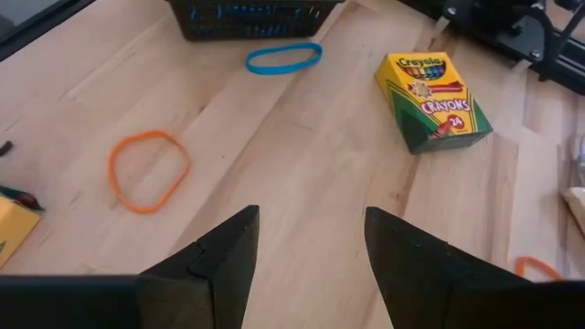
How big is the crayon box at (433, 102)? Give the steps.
Actual size ≈ 10.0 cm
Edges: (410, 53), (454, 147)
Size in pixels = √((454 − 410)² + (147 − 53)²) = 104 px
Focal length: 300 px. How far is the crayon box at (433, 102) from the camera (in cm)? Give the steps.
Distance from the camera = focal length × actual size / size in pixels = 300 × 10.0 / 104 = 28.8 cm
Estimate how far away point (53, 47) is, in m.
0.244
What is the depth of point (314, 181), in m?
0.237
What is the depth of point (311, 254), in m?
0.210
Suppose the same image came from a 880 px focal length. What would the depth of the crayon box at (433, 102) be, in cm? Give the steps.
Distance from the camera = focal length × actual size / size in pixels = 880 × 10.0 / 104 = 84.6 cm
